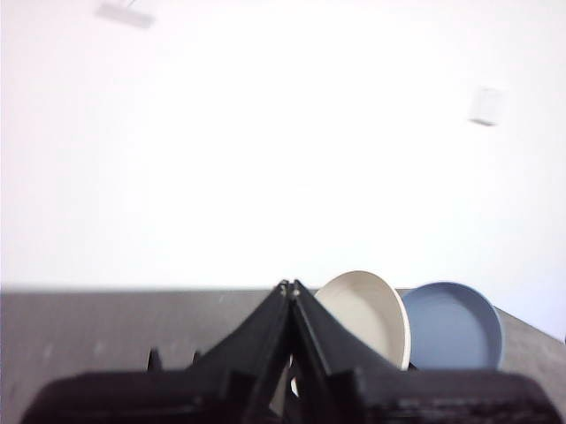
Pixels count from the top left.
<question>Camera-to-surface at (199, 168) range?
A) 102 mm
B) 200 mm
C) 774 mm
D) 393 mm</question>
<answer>C</answer>
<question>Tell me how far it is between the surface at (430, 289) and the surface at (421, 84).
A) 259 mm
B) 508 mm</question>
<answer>B</answer>
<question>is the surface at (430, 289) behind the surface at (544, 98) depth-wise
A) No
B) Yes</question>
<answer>A</answer>
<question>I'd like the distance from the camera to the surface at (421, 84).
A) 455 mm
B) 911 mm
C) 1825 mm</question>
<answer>B</answer>
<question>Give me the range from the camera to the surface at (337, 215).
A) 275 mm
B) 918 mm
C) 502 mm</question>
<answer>B</answer>
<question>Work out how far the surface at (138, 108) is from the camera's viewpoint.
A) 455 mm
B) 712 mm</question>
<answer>B</answer>
